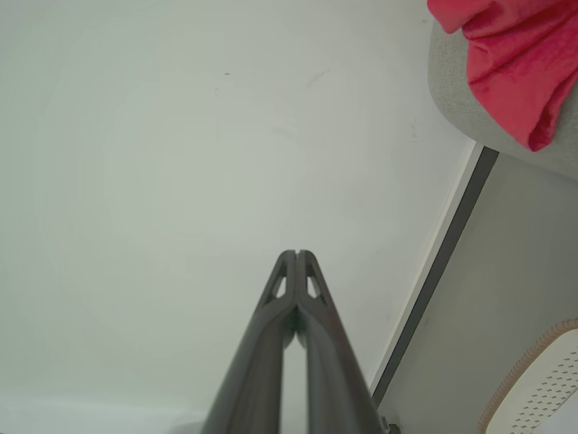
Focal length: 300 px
depth to the spot at (412, 408) (m)	0.79
depth to the spot at (342, 69) (m)	0.57
depth to the spot at (515, 319) (m)	0.53
